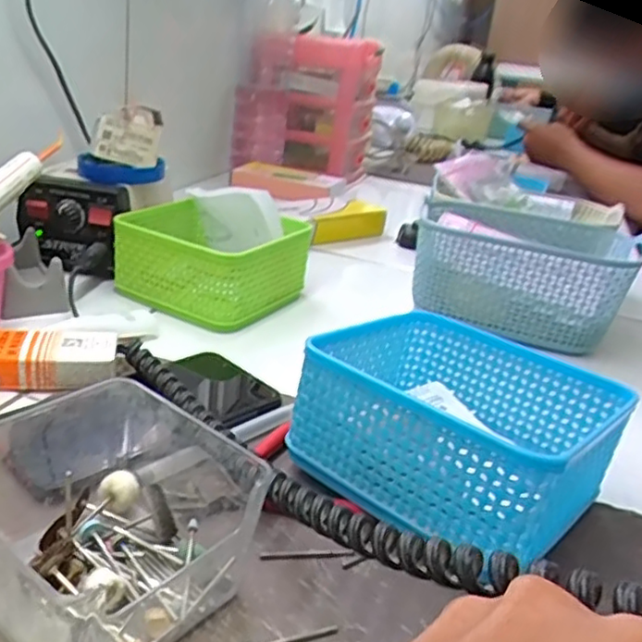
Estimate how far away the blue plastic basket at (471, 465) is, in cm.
33.6
